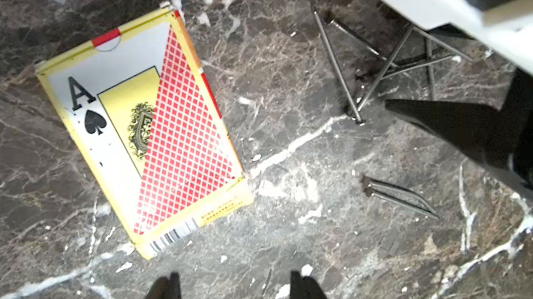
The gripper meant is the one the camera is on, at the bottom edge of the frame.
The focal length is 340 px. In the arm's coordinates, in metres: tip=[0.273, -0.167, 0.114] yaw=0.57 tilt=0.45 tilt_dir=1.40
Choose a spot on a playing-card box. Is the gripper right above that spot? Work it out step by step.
Playing-card box: at (126, 86)
Going straight down, the gripper lands at: (187, 182)
Offset right in the image: about -0.027 m
Offset up in the image: about 0.047 m
Image right, in the arm's axes = (cos(yaw), sin(yaw)) = (cos(0.57), sin(0.57)) = (0.842, 0.540)
Image up, in the arm's axes = (-sin(yaw), cos(yaw)) = (-0.540, 0.842)
Move = offset right * image right + offset up * image up = -0.027 * (0.842, 0.540) + 0.047 * (-0.540, 0.842) = (-0.048, 0.025) m
Goal = tip + move = (0.273, -0.167) + (-0.048, 0.025) = (0.225, -0.142) m
Distance to move = sqrt((-0.048)^2 + 0.025^2) = 0.054 m
Lined up (within 0.02 m)? 0.054 >= 0.02, so no
